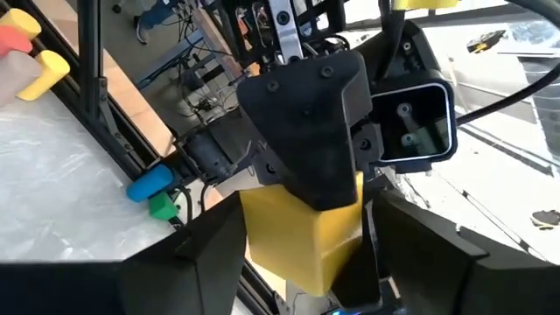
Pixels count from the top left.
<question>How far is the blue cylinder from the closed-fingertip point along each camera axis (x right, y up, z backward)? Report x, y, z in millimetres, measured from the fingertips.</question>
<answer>(-189, -14, -296)</answer>
